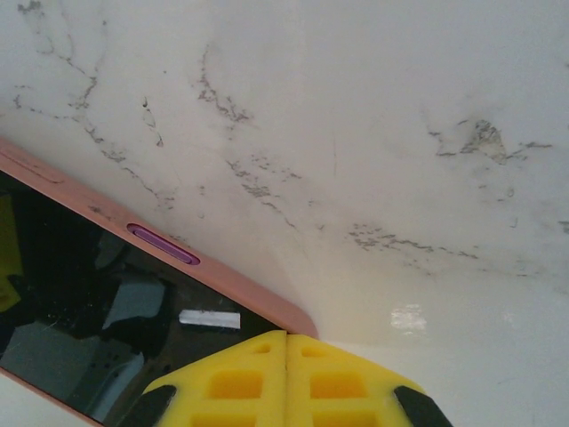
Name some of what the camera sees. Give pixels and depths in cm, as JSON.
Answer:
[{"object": "purple side button", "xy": [163, 244], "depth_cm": 8.9}]

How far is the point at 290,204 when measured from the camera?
0.08 m

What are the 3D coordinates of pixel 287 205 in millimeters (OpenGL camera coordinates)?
(1, 3, -84)

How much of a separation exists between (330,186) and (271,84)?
0.03 m

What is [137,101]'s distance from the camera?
3.26 inches

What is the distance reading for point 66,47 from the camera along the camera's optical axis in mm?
82

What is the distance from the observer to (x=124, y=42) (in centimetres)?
7.9

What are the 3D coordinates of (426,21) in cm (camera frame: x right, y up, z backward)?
(2.7, 3.8, -6.7)

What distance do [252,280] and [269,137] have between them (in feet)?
0.12

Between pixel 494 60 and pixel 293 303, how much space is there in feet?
0.23

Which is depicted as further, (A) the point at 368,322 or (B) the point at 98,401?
(B) the point at 98,401

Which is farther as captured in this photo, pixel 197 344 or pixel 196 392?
pixel 197 344

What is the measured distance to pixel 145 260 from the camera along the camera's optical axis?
90 mm

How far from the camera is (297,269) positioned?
0.09 metres

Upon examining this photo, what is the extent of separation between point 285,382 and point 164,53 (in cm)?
7.4

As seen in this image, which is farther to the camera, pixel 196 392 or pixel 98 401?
pixel 98 401

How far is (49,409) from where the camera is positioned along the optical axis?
0.13 meters

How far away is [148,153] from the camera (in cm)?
8.7
